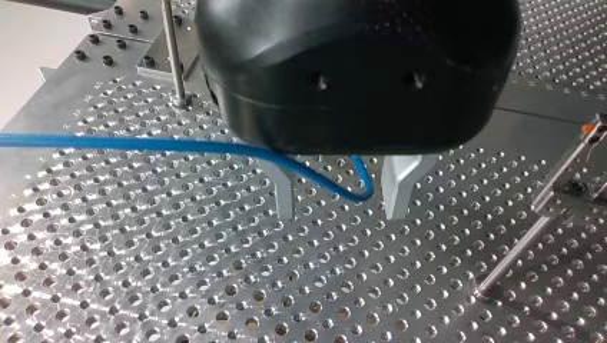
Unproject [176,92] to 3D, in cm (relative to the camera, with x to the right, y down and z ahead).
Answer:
(-12.2, -8.3, 40.8)

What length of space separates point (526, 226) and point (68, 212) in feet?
1.20

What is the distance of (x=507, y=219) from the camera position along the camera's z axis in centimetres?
36.9

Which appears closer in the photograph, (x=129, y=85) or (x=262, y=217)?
(x=262, y=217)

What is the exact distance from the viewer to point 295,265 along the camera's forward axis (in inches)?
12.64

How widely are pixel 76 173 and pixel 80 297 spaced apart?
113mm

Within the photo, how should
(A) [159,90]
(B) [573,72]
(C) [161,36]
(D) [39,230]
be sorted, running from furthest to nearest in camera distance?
(B) [573,72] > (C) [161,36] > (A) [159,90] > (D) [39,230]

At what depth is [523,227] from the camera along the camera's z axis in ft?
1.20

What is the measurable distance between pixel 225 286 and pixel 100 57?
0.29 metres

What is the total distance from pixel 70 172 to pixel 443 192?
31.2 cm

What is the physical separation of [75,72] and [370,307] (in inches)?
14.19

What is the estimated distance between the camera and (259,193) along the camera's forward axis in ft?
1.18

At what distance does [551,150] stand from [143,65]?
41.3 cm

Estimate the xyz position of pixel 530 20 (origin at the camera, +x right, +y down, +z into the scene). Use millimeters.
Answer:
(299, -215, 585)

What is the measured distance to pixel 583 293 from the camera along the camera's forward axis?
33.0cm

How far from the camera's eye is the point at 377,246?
13.48 inches

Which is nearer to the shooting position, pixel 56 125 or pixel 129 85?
pixel 56 125

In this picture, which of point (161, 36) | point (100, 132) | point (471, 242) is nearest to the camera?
point (471, 242)

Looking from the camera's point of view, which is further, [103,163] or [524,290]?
[103,163]

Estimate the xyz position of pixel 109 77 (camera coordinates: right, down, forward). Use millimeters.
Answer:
(-196, -102, 433)

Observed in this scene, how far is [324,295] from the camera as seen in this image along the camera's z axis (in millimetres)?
309

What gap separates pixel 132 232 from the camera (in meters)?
0.33

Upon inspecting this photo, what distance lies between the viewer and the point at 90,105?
0.41m
